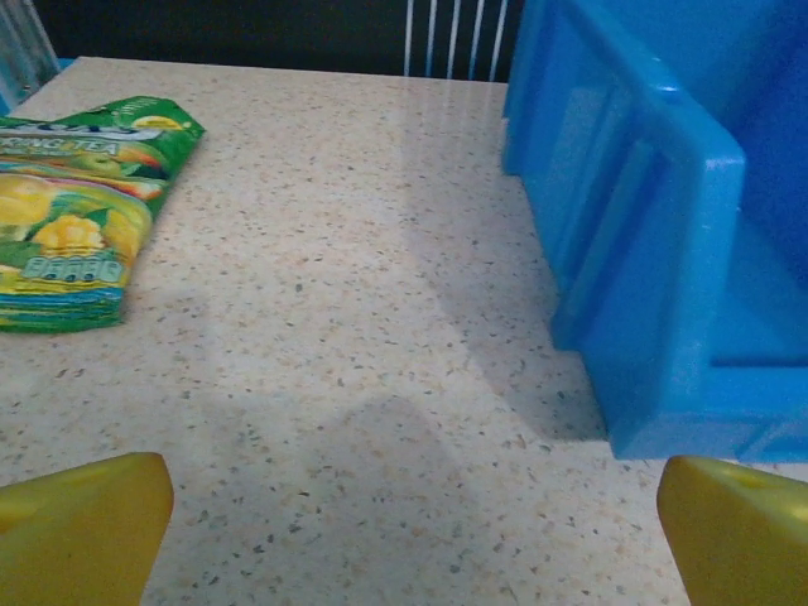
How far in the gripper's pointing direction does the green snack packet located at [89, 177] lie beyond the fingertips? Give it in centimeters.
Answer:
Roughly 16.9 cm.
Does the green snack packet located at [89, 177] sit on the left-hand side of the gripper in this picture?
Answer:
Yes.
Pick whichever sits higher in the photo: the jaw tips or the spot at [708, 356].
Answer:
The spot at [708, 356].
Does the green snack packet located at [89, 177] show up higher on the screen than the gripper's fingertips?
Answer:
Yes.
